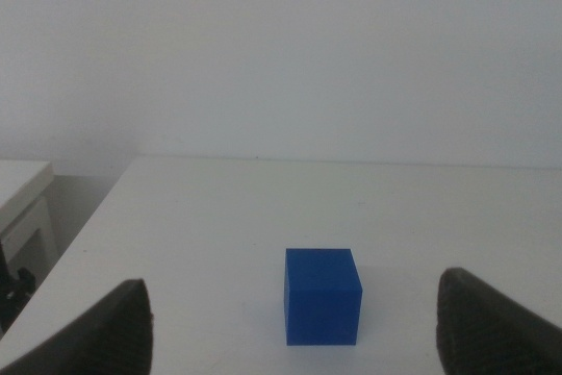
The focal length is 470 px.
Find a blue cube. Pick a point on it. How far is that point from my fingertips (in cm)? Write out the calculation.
Where the fingertips would meet: pixel (302, 303), depth ≈ 11.9 cm
Blue cube: pixel (322, 295), depth ≈ 32.0 cm
Ahead = object depth − fingertip depth = 32.0 − 11.9 = 20.1 cm
Right of the fingertips ≈ 1.9 cm
Down from the fingertips ≈ 4.3 cm
Straight-line distance = √(ahead² + right² + down²) = √(20.1² + 1.9² + 4.3²) = 20.6 cm
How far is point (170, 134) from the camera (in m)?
0.64
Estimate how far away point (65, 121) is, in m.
0.64
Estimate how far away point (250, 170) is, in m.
0.63
